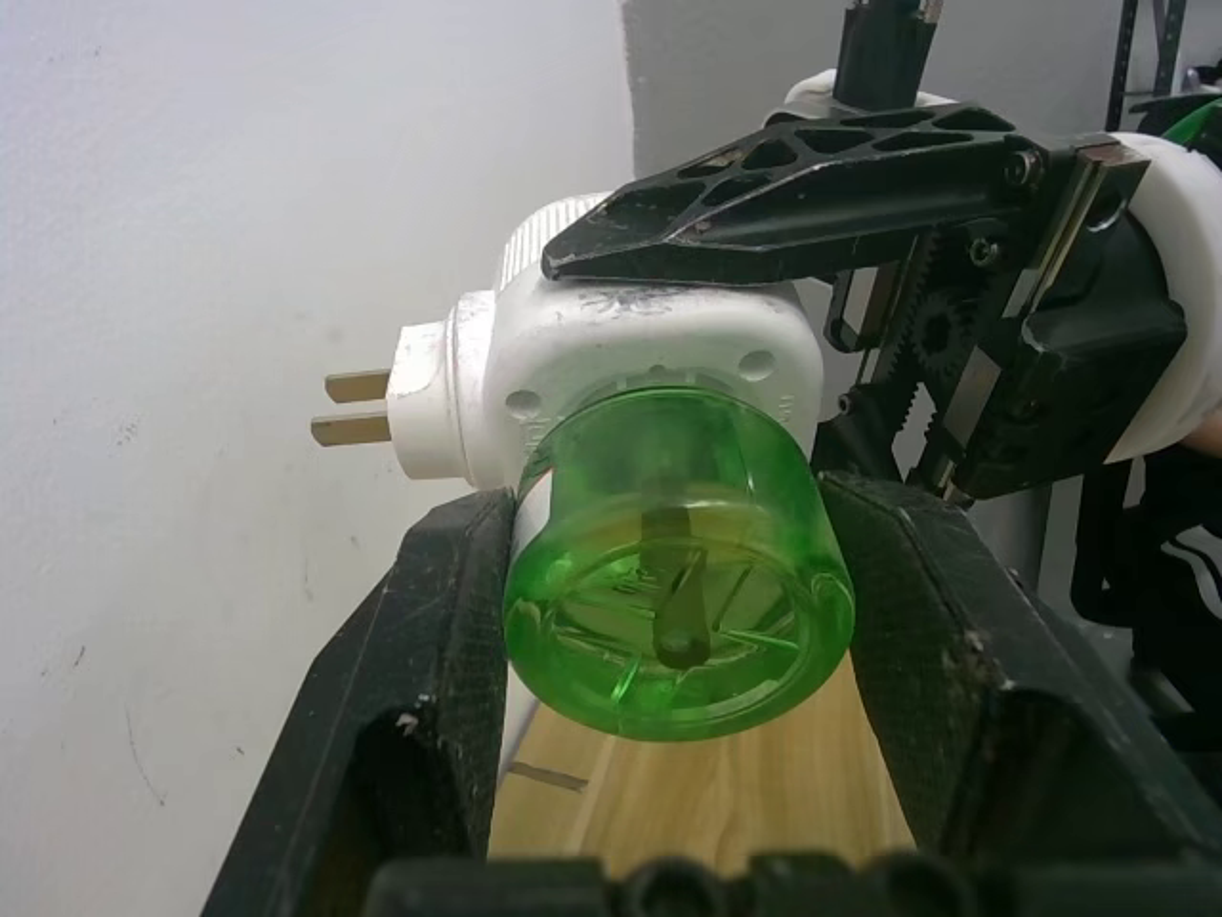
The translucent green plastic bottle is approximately 0.037 m in width.
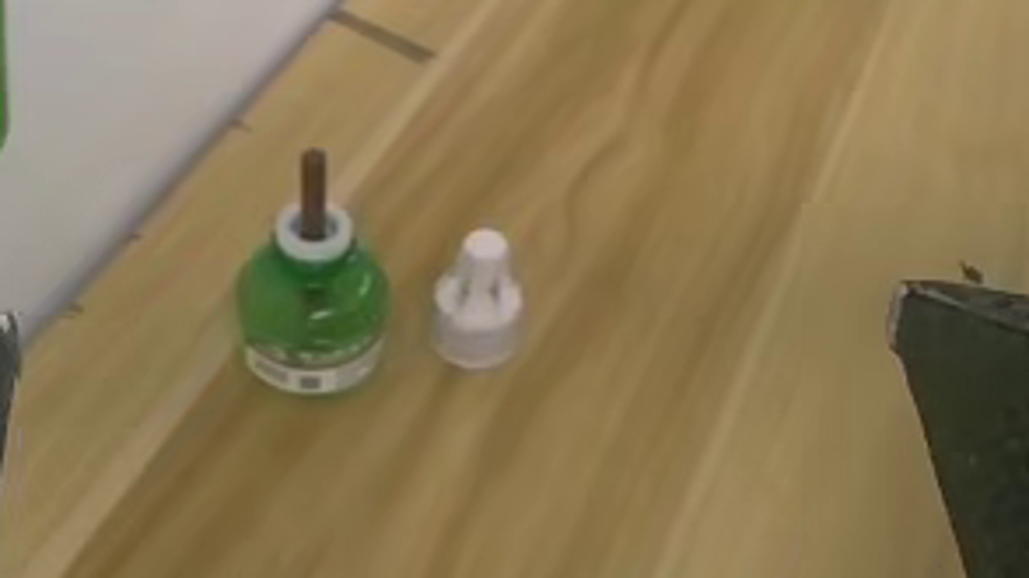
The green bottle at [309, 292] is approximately 0.039 m in width.
